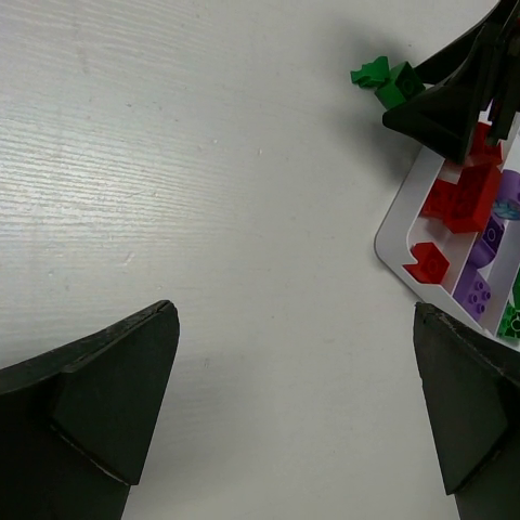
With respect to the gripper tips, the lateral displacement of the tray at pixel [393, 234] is 7.5 centimeters to the right.
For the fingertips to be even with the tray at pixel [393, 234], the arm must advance 16.5 centimeters.
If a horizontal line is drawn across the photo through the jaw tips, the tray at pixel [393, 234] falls above it.
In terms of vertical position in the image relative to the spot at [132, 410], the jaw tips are further up.
